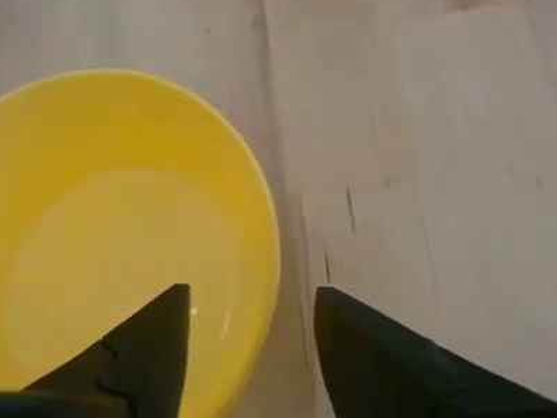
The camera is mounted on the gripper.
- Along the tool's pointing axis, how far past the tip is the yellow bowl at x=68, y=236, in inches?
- 2.4 in.
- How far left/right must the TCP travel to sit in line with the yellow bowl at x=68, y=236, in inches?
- 2.6 in to the left.
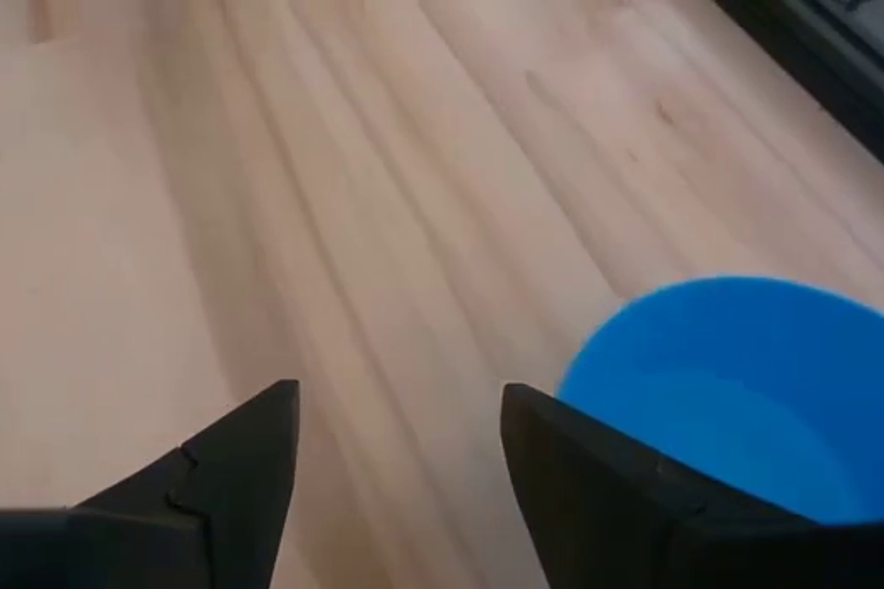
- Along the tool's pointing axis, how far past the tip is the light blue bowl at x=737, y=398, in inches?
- 2.4 in.
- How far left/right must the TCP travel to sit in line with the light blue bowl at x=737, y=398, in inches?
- 4.4 in to the right.
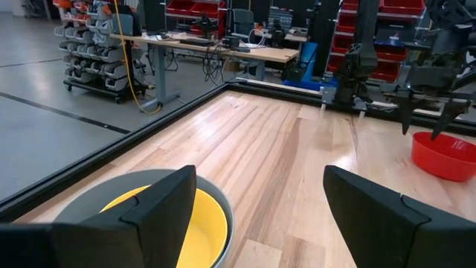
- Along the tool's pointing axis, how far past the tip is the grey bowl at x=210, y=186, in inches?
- 5.3 in.
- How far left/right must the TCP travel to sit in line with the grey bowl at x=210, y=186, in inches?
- 1.7 in to the left.
